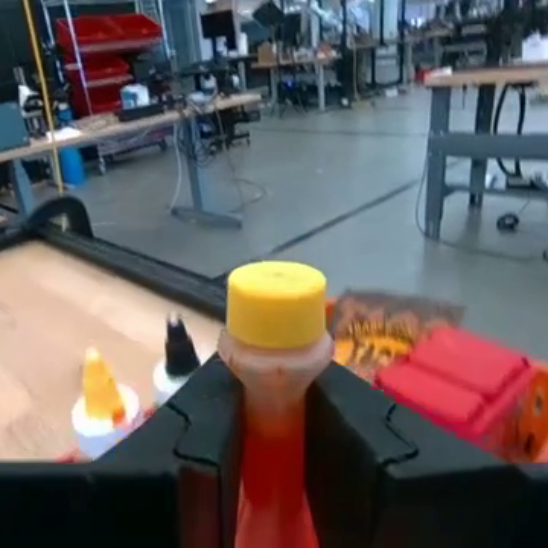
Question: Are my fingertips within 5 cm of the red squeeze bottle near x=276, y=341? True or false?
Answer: true

